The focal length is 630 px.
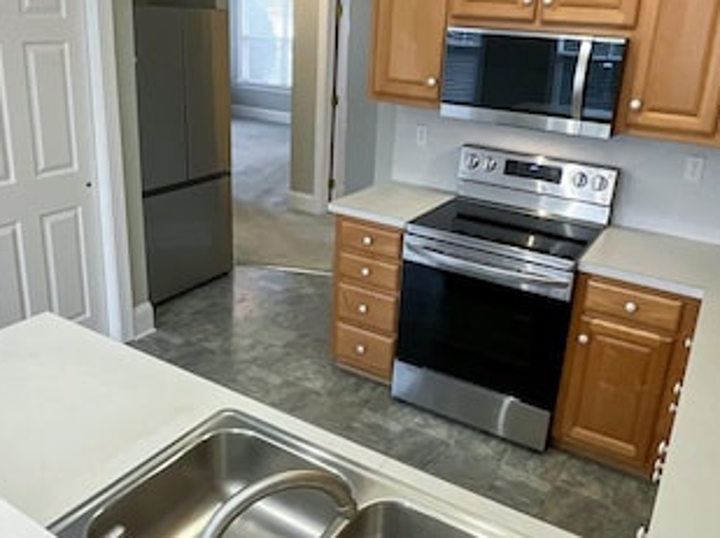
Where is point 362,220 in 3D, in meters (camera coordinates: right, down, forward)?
(0.01, -0.23, 2.79)

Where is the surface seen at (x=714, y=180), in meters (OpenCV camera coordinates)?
(1.44, -0.37, 2.54)

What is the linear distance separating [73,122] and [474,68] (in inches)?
71.4

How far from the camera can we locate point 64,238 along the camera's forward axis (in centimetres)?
297

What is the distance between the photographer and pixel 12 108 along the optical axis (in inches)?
102

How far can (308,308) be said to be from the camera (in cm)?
390

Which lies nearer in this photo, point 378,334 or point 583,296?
point 583,296

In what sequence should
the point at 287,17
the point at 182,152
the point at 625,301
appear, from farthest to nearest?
the point at 287,17, the point at 182,152, the point at 625,301

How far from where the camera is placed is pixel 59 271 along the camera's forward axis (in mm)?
2989

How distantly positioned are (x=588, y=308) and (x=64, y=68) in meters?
2.42

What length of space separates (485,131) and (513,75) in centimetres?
50

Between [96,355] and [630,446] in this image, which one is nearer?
[96,355]

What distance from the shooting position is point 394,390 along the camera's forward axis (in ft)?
9.77

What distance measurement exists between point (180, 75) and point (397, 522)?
117 inches

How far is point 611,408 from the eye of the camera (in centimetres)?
248

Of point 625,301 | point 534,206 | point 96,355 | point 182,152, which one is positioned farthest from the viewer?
point 182,152

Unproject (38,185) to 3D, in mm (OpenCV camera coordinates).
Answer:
(-1422, -382, 2773)

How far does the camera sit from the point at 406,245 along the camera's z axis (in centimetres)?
266

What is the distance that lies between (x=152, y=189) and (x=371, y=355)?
5.14ft

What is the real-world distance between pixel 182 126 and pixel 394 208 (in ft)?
5.00

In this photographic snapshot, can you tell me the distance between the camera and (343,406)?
297 cm

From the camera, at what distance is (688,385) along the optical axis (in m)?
1.60

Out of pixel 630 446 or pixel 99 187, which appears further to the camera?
pixel 99 187
